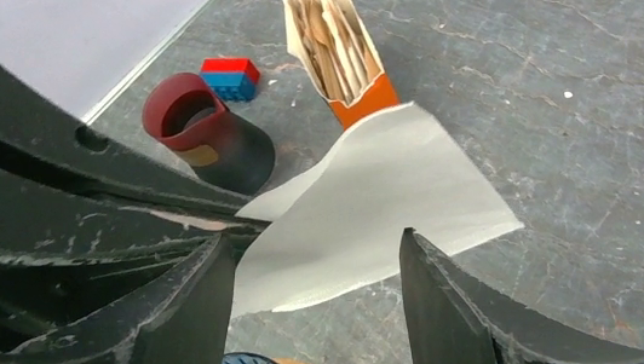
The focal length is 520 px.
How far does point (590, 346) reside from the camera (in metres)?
0.070

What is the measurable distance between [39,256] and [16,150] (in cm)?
2.5

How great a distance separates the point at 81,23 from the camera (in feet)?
2.334

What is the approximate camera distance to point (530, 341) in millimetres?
72

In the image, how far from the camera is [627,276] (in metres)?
0.417

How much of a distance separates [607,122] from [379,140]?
41.1 cm

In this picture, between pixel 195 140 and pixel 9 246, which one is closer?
pixel 9 246

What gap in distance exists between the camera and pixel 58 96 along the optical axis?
0.744m

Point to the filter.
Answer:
(380, 202)

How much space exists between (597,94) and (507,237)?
16.2cm

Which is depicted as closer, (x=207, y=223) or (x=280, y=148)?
(x=207, y=223)

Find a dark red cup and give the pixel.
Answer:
[199, 131]

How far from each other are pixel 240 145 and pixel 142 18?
35.2 centimetres

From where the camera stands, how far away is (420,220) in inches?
6.82

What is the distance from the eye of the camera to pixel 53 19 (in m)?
0.684

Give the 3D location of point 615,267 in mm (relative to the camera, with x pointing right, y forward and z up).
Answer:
(239, 423, -70)

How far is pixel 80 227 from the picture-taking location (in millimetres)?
125

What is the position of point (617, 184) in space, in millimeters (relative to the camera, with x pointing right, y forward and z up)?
(255, 448, -2)

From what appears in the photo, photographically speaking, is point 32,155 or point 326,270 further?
point 326,270
